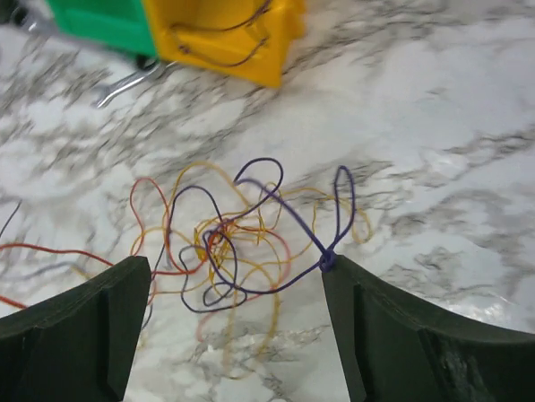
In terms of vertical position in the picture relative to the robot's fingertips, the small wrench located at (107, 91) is further up.
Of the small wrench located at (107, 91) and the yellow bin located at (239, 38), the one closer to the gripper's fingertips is the yellow bin.
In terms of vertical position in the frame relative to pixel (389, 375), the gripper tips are further up.
